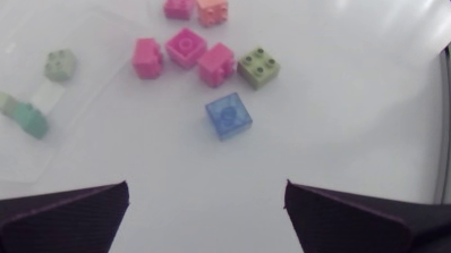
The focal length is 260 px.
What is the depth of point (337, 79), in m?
0.256
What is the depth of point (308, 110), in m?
0.245
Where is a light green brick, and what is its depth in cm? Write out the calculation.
Pixel: (257, 67)
Edges: (246, 55), (270, 79)
Size in the image = √((270 - 246)² + (79 - 55)²) = 34 px
True size ≈ 3.3 cm
Distance from the camera = focal length · true size / size in the image = 260 · 3.3 / 34 = 25.2 cm
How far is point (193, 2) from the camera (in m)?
0.287
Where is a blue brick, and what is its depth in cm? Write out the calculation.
Pixel: (228, 112)
Edges: (221, 98), (237, 133)
Size in the image = √((237 - 221)² + (133 - 98)²) = 38 px
True size ≈ 3.5 cm
Distance from the camera = focal length · true size / size in the image = 260 · 3.5 / 38 = 23.9 cm
